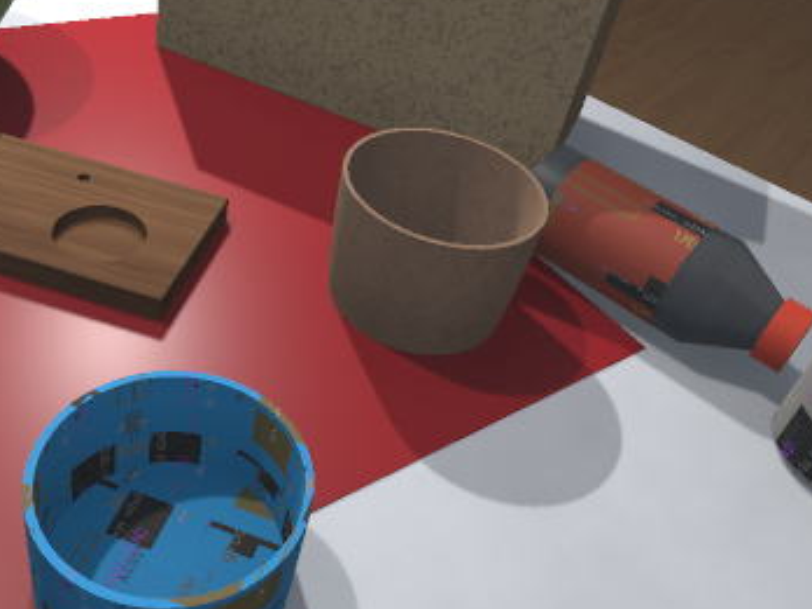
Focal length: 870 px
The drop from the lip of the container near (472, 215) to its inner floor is 5.7 centimeters.
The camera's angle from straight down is 50 deg.
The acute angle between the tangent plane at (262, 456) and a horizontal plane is 89 deg.
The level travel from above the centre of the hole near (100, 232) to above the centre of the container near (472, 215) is 13.8 centimeters.
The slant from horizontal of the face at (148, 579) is 0 deg.
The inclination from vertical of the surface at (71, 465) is 1 deg.
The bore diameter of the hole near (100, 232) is 3.8 centimeters.
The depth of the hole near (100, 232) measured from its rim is 0.6 centimeters.
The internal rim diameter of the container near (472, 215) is 8.1 centimeters.
